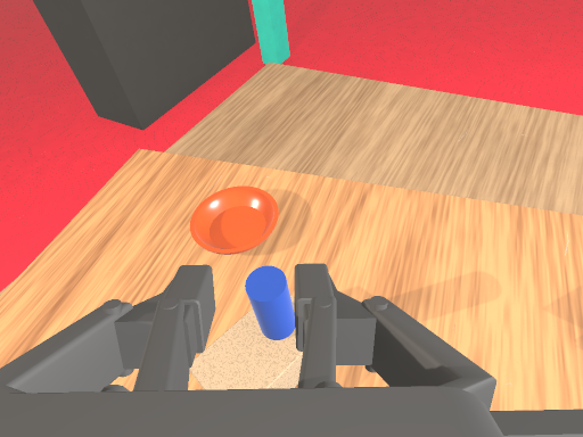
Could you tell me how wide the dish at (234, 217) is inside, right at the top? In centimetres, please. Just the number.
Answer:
5.5
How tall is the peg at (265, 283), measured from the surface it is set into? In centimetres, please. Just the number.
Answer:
3.7
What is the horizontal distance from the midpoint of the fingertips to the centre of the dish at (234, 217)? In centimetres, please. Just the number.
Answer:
11.5
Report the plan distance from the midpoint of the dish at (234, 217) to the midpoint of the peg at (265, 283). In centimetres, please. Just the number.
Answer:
9.4
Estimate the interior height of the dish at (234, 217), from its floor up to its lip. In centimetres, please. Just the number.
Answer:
1.0
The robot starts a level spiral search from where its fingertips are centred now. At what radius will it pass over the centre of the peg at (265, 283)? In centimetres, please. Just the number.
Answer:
2.1
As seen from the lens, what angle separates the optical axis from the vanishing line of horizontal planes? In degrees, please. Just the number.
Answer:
47
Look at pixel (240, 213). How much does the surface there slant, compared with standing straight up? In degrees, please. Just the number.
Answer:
90
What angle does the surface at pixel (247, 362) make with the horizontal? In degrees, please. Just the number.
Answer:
0
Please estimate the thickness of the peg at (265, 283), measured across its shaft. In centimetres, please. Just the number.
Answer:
1.8
